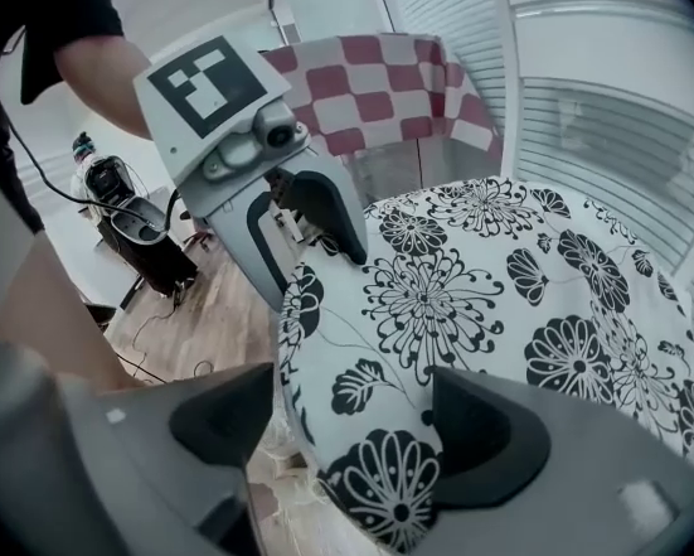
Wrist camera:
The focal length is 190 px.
Depth-wise, point <325, 178> or point <451, 259>: which comes first?
Answer: point <325, 178>
Which of point <187, 177> and point <312, 187> is at the greater distance from the camera?
Answer: point <312, 187>
What distance separates point <187, 177> from point <312, 187> in centimetres? No need to be exact.
Answer: 9 cm
Please give distance of point <325, 178> from point <202, 280>. (Unit: centimetres) No need to be exact.
Answer: 169 cm
